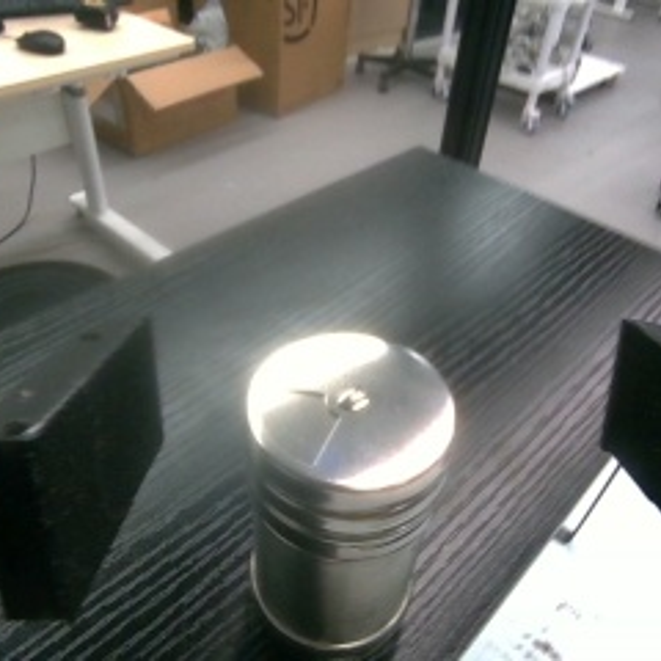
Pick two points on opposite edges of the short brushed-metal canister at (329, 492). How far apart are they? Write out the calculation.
Actual span ≈ 3.3 cm
Edges: (254, 492), (436, 492)
Span in pixels = 436 - 254 = 182 px
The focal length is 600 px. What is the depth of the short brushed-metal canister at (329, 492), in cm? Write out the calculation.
Depth = focal length * actual span / span in pixels = 600 * 3.3 / 182 = 10.9 cm
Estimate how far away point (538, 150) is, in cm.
243.5
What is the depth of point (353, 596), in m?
0.121
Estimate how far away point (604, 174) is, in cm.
231.5
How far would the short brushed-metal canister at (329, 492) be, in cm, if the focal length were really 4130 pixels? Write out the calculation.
Depth = focal length * actual span / span in pixels = 4130 * 3.3 / 182 = 74.9 cm
